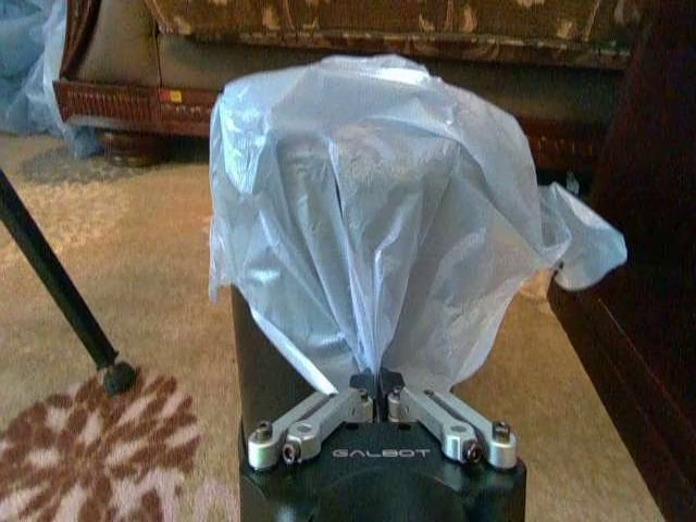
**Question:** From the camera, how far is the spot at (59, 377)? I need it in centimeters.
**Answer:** approximately 43.3 cm

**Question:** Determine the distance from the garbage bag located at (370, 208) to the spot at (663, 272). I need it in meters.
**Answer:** approximately 0.571 m

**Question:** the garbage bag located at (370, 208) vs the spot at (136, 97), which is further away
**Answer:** the spot at (136, 97)

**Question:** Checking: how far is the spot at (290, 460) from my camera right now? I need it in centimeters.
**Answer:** approximately 12.8 cm

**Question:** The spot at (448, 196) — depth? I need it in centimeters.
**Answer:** approximately 19.9 cm

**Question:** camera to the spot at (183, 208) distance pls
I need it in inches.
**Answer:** approximately 31.0 in

